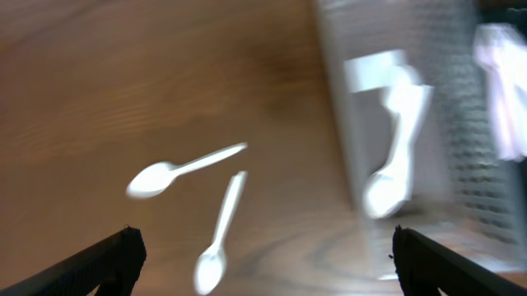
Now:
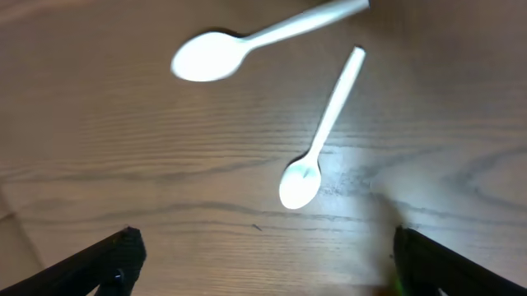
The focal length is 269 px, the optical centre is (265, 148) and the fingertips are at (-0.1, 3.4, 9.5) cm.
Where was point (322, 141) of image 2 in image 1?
[221, 234]
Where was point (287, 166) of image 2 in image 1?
[198, 256]
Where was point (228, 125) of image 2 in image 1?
[159, 228]
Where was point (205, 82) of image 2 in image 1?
[145, 198]
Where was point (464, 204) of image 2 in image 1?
[322, 277]
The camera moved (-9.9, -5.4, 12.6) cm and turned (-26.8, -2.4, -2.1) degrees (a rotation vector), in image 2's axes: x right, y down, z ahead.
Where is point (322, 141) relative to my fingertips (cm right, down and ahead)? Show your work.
Match in image 1: (221, 234)
Lens distortion: small
Corrected for the turn = (221, 234) rotated by (26.8, 2.4, 2.1) degrees = (233, 104)
Parallax in x = 233 - 322 = -89 px
Pixels from centre = 233 - 265 = -32 px
Depth = (focal length · move right - pixels from centre · move ahead) / parallax = (269 · (-9.9) - (-32) · 12.6) / (-89) = (-2663.1 - (-403.2)) / (-89) = -2259.9 / (-89) = 25.4 cm
Right of the camera = (x - centre x) · depth / focal length = (322 - 265) · 25.4 / 269 = 5.4 cm
Down from the camera = (y - centre y) · depth / focal length = (141 - 148) · 25.4 / 269 = -0.7 cm
Offset = (right, down, depth) - fingertips = (5.4, -0.7, 25.4) - (-0.1, 3.4, 9.5) = (5.5, -4.1, 15.9) cm
Would the fingertips close on that exact spot? no
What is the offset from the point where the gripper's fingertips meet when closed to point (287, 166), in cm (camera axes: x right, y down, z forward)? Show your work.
Match in image 1: (198, 256)
Lens distortion: small
Corrected for the turn = (198, 256) rotated by (26.8, 2.4, 2.1) degrees = (213, 122)
Parallax in x = 213 - 287 = -74 px
Pixels from centre = 213 - 265 = -52 px
Depth = (focal length · move right - pixels from centre · move ahead) / parallax = (269 · (-9.9) - (-52) · 12.6) / (-74) = (-2663.1 - (-655.2)) / (-74) = -2007.9 / (-74) = 27.1 cm
Right of the camera = (x - centre x) · depth / focal length = (287 - 265) · 27.1 / 269 = 2.2 cm
Down from the camera = (y - centre y) · depth / focal length = (166 - 148) · 27.1 / 269 = 1.8 cm
Offset = (right, down, depth) - fingertips = (2.2, 1.8, 27.1) - (-0.1, 3.4, 9.5) = (2.3, -1.6, 17.6) cm
Would the fingertips close on that exact spot? no
